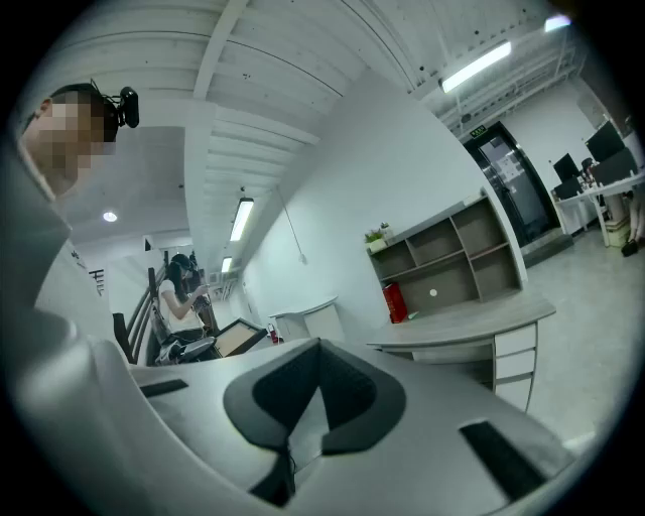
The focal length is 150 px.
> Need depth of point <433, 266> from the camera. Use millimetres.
895
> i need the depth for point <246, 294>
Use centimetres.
434.7
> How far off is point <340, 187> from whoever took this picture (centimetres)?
139.9
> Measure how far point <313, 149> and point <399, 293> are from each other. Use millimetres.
1763
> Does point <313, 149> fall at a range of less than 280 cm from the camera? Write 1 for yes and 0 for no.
1
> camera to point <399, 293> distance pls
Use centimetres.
106.7
